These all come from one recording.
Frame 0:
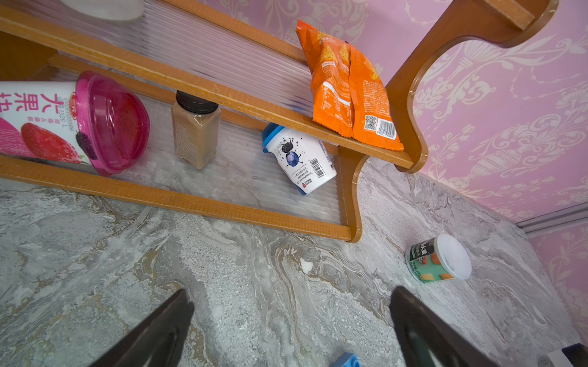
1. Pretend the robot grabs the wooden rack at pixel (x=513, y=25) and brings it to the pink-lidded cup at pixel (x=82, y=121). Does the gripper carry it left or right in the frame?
left
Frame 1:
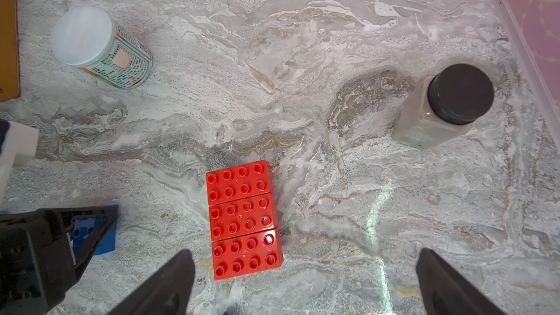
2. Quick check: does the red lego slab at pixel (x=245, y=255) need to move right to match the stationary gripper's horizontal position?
yes
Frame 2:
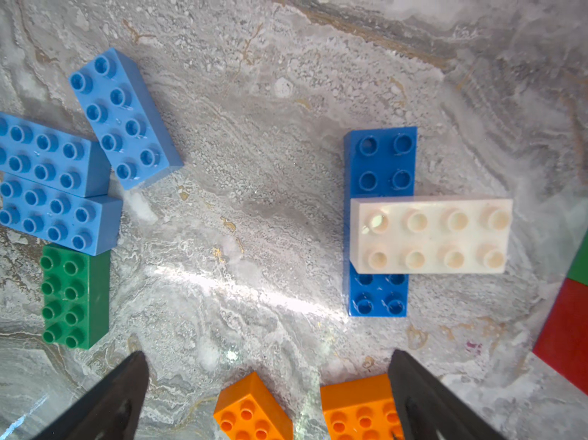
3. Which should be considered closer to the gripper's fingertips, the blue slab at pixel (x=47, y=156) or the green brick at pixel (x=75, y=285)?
the green brick
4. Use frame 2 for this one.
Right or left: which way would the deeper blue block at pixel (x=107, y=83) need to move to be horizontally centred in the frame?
right
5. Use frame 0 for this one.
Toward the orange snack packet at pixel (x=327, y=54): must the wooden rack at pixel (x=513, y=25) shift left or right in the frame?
left
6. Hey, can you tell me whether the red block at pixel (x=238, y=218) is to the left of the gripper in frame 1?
yes
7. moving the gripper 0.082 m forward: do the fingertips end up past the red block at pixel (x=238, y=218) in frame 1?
no
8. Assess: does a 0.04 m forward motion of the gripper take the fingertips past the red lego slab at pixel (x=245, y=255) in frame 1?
no
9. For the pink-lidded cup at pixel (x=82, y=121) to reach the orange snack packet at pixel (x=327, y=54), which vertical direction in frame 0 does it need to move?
up
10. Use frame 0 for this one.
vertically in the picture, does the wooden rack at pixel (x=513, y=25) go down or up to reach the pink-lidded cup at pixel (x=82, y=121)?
down
